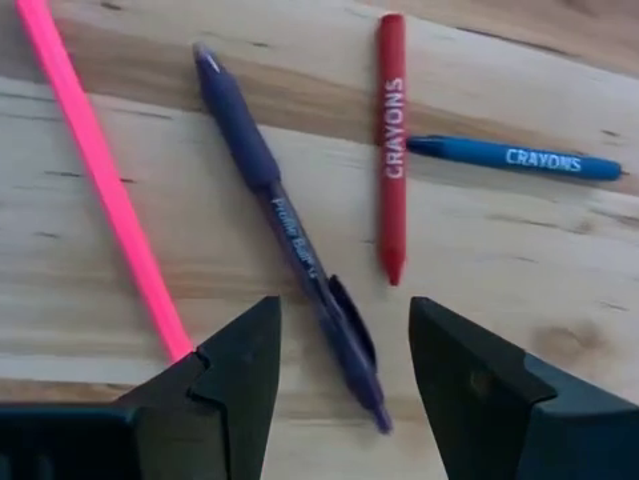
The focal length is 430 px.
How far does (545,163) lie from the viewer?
0.158 m

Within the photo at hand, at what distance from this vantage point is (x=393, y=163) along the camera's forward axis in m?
0.147

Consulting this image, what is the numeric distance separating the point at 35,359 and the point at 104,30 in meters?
0.102

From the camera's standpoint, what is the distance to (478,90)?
155mm

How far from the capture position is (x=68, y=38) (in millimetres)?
123

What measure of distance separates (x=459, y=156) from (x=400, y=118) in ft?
0.084

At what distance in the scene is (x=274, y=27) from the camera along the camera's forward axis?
13.6 cm

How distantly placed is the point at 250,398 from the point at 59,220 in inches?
3.67

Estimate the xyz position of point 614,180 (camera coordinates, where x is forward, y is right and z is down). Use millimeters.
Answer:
(169, 115, -23)

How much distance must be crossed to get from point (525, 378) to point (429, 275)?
0.310 feet

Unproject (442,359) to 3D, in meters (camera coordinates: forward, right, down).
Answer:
(0.086, 0.024, 0.024)

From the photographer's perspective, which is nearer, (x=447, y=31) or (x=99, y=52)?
(x=99, y=52)

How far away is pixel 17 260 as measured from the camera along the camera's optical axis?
0.127 metres

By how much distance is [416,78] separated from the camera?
0.149 m

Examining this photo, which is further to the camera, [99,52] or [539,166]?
[539,166]

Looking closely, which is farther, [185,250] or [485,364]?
[185,250]

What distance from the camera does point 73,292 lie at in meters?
0.132

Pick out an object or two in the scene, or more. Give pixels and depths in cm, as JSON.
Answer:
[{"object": "purple pen", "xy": [282, 228], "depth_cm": 14.0}, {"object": "red crayon", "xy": [392, 147], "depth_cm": 14.7}, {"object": "pink pencil", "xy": [97, 174], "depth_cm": 12.7}, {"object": "blue crayon", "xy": [517, 159], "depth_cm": 15.5}]
